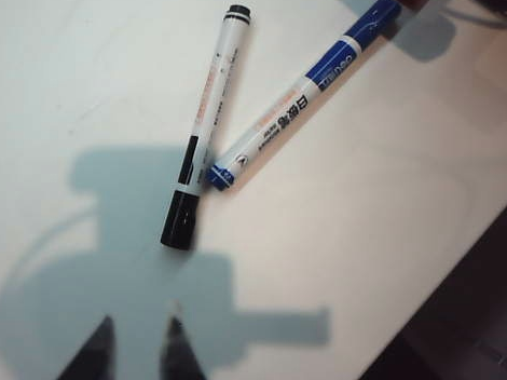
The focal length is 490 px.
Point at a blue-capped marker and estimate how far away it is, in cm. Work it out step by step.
Location: (384, 12)
Endpoints: (213, 184), (394, 0)
Size in pixels = sqrt((394 - 213)^2 + (184 - 0)^2) = 258 px
Actual size ≈ 14.5 cm
Depth = focal length * actual size / size in pixels = 490 * 14.5 / 258 = 27.5 cm
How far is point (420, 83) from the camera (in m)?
0.283
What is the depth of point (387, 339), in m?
0.266
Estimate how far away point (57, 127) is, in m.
0.302
